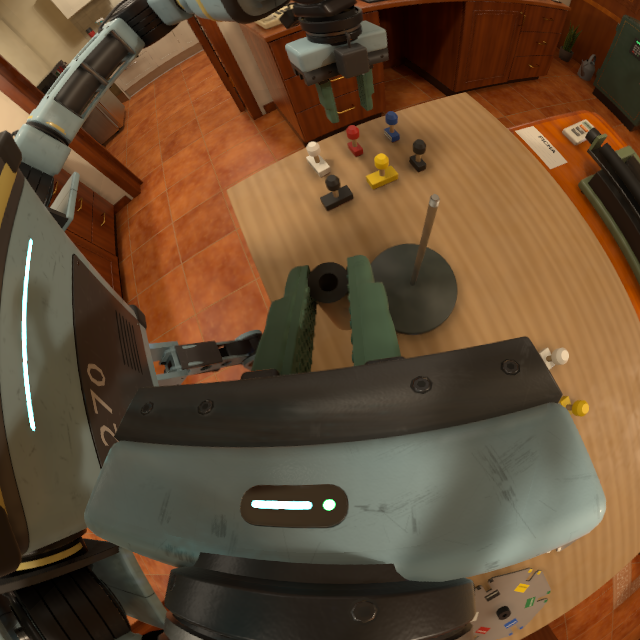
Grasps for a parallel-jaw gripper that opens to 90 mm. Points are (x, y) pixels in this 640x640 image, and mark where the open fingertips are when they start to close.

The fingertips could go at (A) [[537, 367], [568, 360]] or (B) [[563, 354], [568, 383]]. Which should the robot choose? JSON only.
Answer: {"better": "A", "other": "slips"}

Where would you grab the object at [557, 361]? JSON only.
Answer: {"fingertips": [[550, 342], [554, 373]]}

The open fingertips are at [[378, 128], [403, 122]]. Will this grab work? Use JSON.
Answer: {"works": true}

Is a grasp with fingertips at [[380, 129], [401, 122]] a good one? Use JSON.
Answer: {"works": true}

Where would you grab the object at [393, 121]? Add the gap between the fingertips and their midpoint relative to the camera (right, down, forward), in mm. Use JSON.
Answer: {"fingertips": [[381, 129], [400, 122]], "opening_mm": 42, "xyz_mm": [132, -361, 458]}

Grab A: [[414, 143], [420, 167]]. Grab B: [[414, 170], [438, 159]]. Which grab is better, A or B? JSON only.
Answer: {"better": "A", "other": "misses"}

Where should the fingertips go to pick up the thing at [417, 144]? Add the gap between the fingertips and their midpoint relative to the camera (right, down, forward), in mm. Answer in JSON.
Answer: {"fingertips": [[410, 149], [427, 160]], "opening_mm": 37, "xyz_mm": [169, -282, 434]}

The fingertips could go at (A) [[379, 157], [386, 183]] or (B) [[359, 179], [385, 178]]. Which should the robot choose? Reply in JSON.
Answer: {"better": "A", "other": "slips"}

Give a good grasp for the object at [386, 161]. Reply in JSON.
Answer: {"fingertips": [[368, 170], [394, 170]]}

